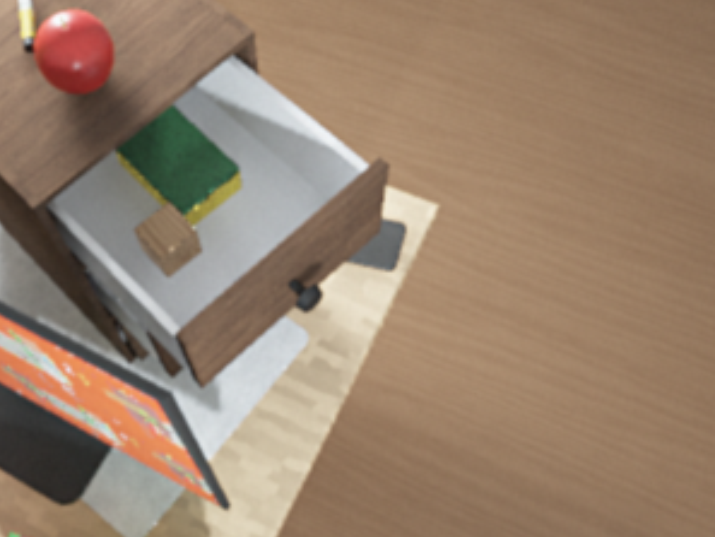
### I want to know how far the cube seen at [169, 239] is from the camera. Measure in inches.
29.3

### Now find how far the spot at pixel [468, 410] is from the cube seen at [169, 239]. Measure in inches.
40.6

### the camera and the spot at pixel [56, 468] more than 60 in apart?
No.

